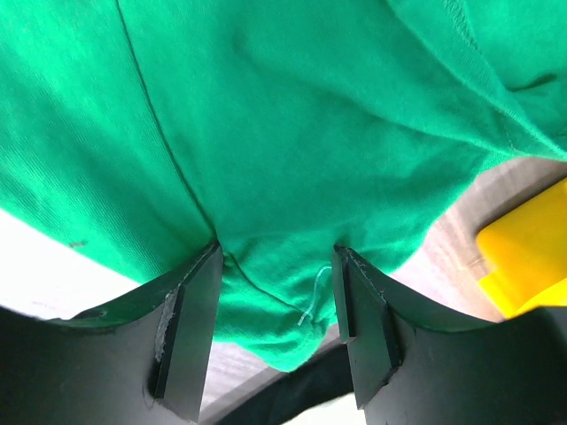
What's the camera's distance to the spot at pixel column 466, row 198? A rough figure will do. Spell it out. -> seven inches
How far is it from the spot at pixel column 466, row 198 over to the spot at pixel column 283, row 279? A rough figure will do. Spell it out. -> four inches
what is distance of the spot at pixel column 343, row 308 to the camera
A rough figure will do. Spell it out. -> five inches
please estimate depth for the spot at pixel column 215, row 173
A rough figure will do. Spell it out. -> five inches
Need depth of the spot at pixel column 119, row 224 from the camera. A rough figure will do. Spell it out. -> five inches
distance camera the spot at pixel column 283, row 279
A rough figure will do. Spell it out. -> six inches
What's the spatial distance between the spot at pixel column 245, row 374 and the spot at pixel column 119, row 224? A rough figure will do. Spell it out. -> six inches
